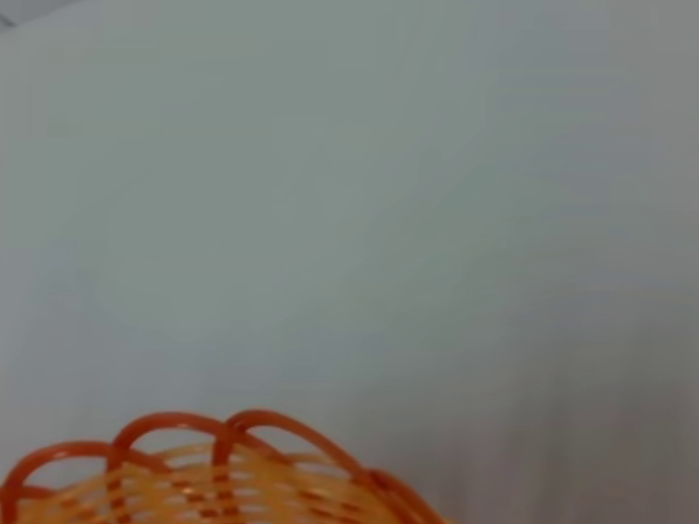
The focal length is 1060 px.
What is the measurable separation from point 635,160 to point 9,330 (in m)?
0.276

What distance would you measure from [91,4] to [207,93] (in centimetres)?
13.3

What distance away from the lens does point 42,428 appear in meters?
0.406

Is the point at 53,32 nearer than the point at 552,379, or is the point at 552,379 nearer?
the point at 552,379

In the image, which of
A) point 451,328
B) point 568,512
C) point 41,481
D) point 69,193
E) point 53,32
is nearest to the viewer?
point 568,512

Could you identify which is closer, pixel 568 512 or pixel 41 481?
pixel 568 512

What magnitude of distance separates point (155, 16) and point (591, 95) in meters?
0.242

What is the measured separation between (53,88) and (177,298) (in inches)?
7.07

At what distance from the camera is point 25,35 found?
1.824 feet

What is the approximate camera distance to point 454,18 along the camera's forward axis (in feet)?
1.182

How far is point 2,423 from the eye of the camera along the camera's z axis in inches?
16.67

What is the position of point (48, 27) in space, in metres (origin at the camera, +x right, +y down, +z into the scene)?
(-0.158, -0.123, 0.544)

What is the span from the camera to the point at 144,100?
18.03 inches

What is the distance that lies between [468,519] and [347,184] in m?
0.125

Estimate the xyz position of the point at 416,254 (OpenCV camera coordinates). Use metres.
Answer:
(0.020, -0.002, 0.327)

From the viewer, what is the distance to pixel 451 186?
33.0cm

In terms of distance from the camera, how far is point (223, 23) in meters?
0.445

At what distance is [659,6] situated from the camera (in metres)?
0.310

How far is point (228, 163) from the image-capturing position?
403mm

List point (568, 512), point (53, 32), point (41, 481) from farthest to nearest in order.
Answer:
point (53, 32)
point (41, 481)
point (568, 512)

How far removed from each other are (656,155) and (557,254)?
0.037 metres

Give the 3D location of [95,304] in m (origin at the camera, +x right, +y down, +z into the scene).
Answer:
(-0.101, 0.017, 0.418)
